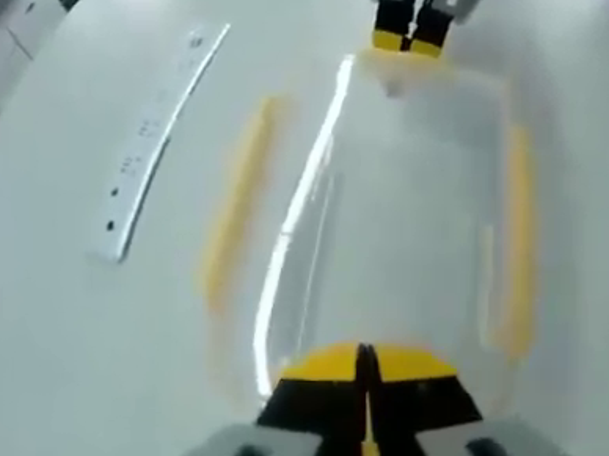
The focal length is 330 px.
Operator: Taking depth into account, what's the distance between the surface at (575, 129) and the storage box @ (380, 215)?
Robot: About 20 centimeters, straight-line.
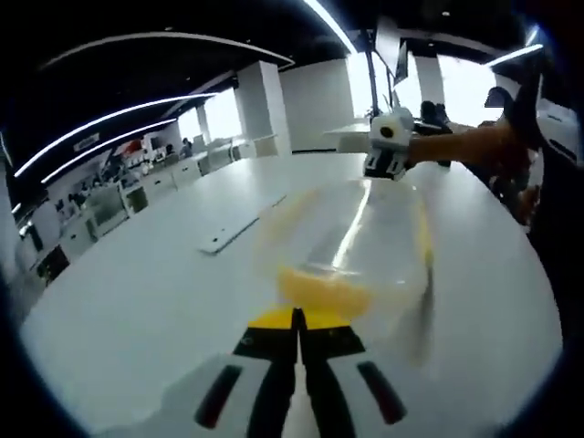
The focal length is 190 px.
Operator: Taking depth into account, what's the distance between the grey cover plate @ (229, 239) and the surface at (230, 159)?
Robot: About 256 centimeters, straight-line.
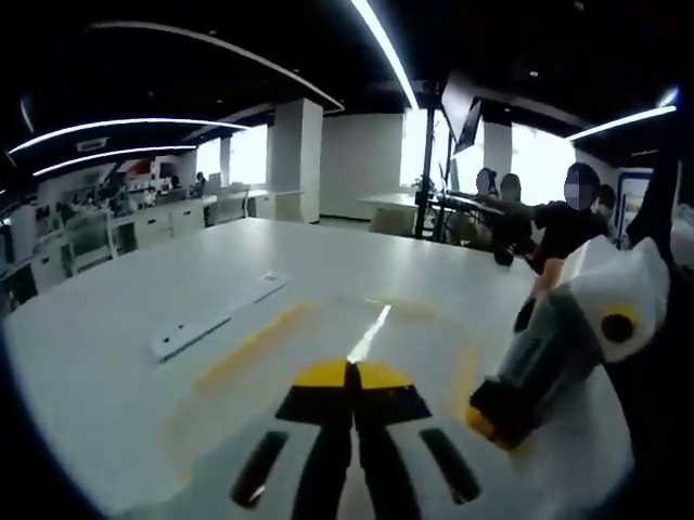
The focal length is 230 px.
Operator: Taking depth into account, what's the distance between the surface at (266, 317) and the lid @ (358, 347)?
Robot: About 14 centimeters, straight-line.
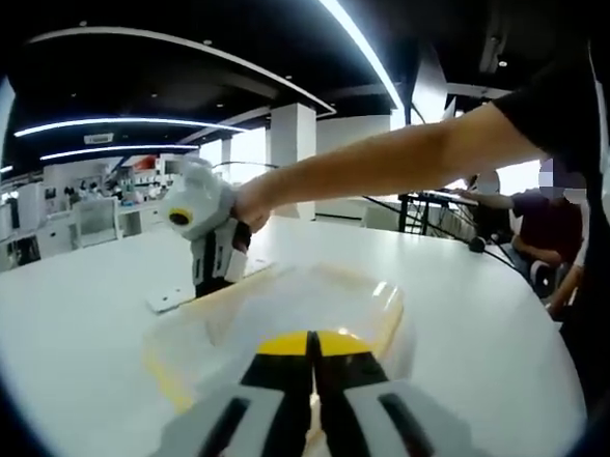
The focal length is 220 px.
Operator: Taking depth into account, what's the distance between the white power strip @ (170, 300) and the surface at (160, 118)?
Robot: About 541 centimeters, straight-line.
